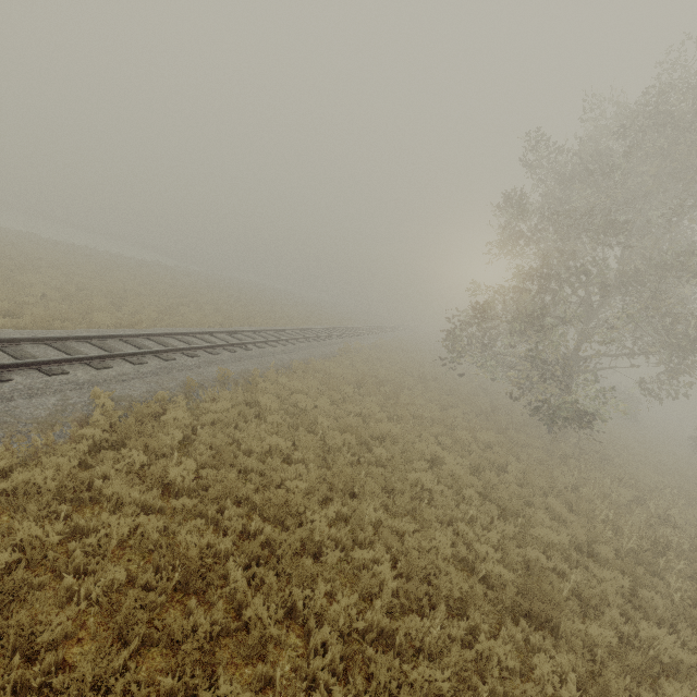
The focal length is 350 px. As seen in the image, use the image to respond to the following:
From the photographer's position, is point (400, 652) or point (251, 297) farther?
point (251, 297)

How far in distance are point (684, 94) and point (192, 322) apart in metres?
22.5

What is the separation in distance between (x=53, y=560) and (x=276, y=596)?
2989 mm

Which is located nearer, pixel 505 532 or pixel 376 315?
pixel 505 532

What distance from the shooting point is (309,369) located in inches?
652

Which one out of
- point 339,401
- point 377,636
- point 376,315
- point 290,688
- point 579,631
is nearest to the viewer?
point 290,688

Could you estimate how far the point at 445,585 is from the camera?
18.9 ft

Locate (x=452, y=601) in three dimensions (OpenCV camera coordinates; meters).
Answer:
(1.70, 4.14, 5.70)

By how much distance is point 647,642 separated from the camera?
5.98 meters

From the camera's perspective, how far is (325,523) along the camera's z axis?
6.15 meters

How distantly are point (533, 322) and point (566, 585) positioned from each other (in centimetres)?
983

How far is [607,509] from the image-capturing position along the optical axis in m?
10.6

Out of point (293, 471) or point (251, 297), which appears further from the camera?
point (251, 297)

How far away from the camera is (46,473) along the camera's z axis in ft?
17.4

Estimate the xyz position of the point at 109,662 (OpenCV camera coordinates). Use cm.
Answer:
(-237, 311, 345)

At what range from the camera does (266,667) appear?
13.1ft

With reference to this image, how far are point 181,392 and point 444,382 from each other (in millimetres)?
17622

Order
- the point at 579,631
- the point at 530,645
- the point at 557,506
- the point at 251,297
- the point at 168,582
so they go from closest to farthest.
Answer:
the point at 168,582 → the point at 530,645 → the point at 579,631 → the point at 557,506 → the point at 251,297

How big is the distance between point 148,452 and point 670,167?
21.3m

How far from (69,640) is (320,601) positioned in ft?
9.45

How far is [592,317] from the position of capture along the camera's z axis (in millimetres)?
18484

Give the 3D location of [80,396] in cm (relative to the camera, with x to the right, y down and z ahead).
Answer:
(-597, 108, 775)
